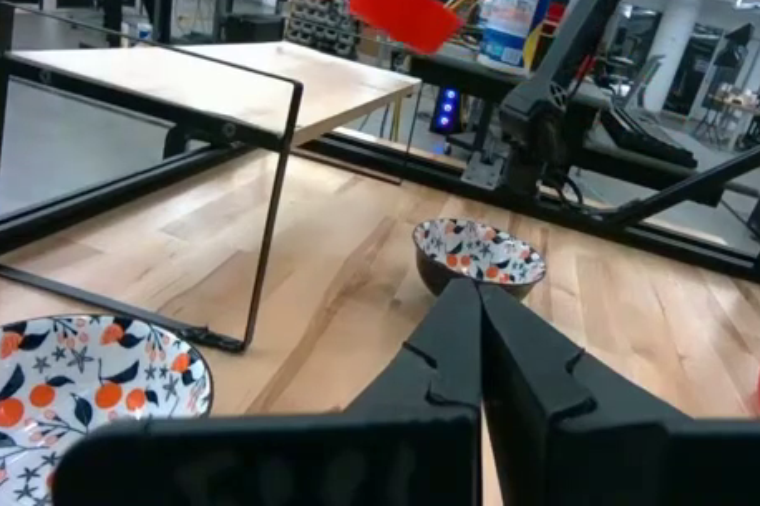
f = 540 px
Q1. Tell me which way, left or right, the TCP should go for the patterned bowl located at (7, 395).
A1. Left

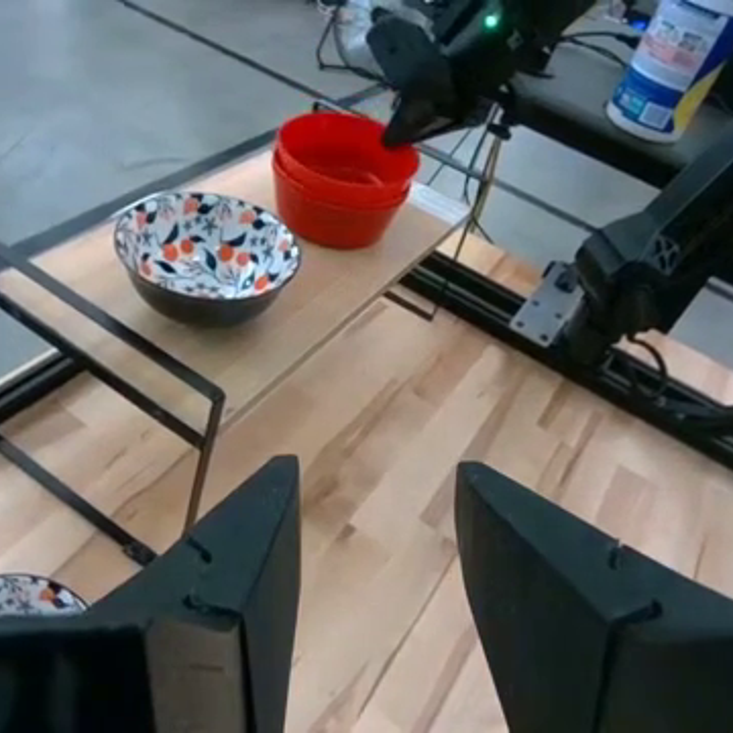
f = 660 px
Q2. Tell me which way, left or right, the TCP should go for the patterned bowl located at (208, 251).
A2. Left

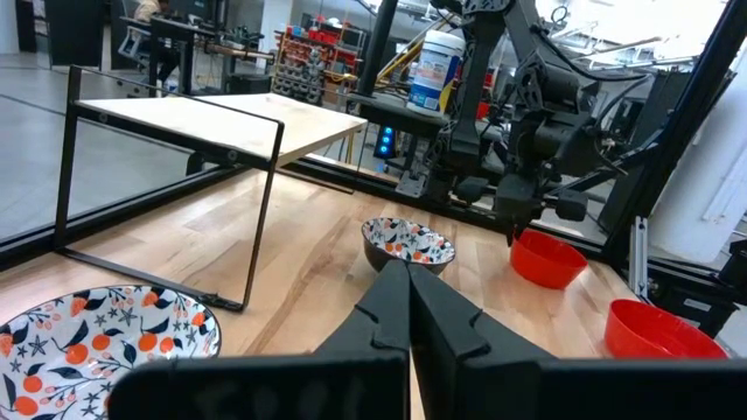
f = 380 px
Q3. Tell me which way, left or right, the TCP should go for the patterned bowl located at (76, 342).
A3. Left

